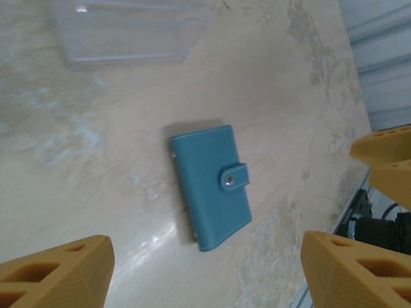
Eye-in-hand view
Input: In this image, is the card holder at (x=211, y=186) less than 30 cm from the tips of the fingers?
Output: Yes
